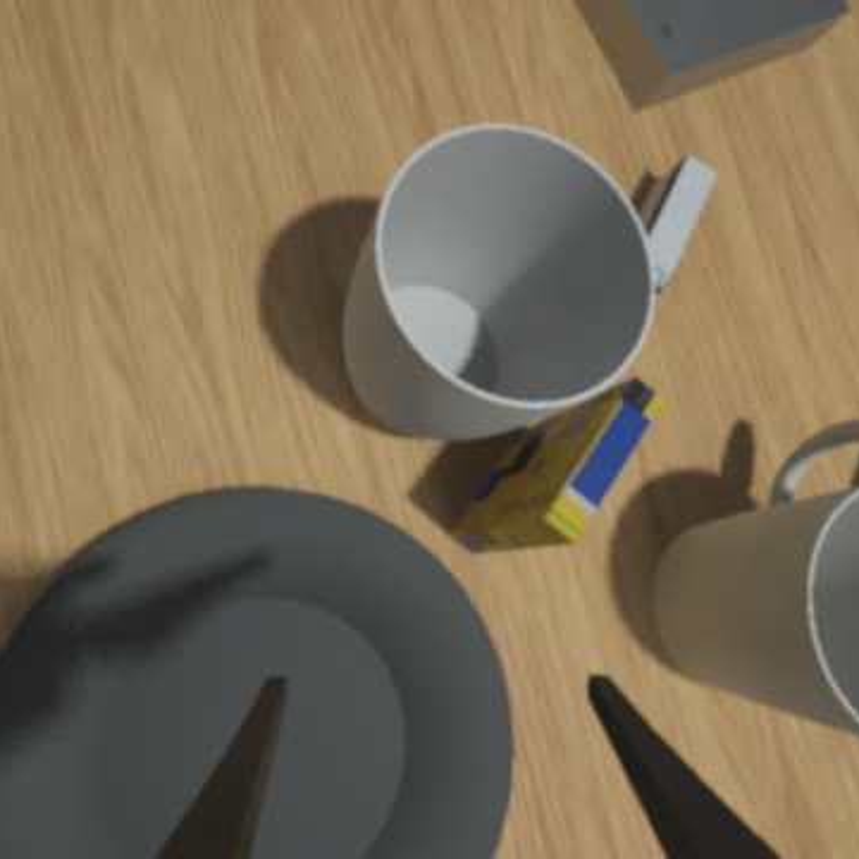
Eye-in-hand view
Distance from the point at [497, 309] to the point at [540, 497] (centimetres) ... 11.4 cm
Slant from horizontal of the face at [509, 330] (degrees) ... 76 degrees
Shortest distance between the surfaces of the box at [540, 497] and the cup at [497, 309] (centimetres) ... 0.9 cm
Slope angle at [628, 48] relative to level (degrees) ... 90 degrees
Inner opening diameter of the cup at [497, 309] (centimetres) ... 9.1 cm
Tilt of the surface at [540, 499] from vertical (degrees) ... 0 degrees
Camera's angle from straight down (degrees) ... 20 degrees
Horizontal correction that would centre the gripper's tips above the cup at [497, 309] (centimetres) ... 12.6 cm
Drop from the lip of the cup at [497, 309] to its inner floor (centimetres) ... 10.6 cm
